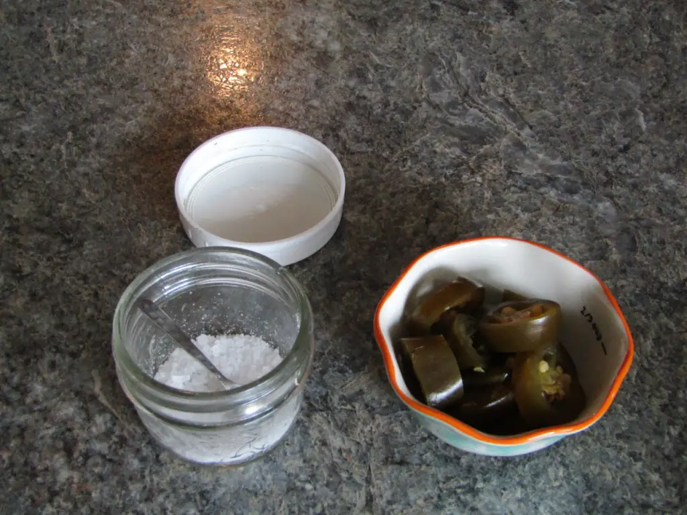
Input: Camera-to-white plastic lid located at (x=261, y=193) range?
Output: about 48.6 cm
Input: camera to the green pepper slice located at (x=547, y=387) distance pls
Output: about 39.7 cm
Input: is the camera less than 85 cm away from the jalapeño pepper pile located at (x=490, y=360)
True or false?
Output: true
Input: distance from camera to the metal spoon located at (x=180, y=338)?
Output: about 39.6 cm
